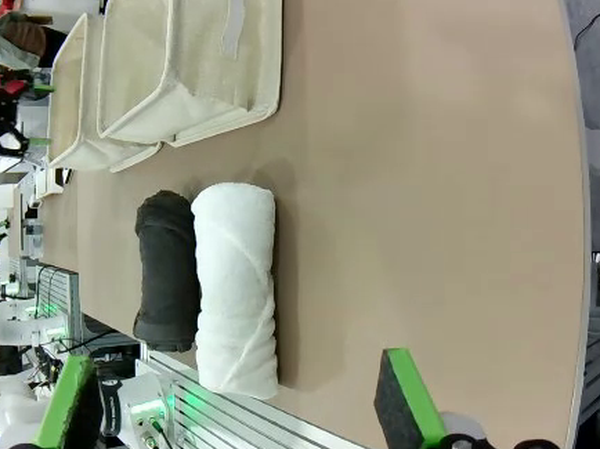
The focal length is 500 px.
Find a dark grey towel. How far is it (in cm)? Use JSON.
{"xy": [165, 272], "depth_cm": 62.9}
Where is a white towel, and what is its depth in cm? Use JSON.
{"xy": [238, 292], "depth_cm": 47.6}
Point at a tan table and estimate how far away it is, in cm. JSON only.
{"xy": [425, 174], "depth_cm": 36.0}
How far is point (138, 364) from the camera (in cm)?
126.3
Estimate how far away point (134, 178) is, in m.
0.887
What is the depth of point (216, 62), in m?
0.471
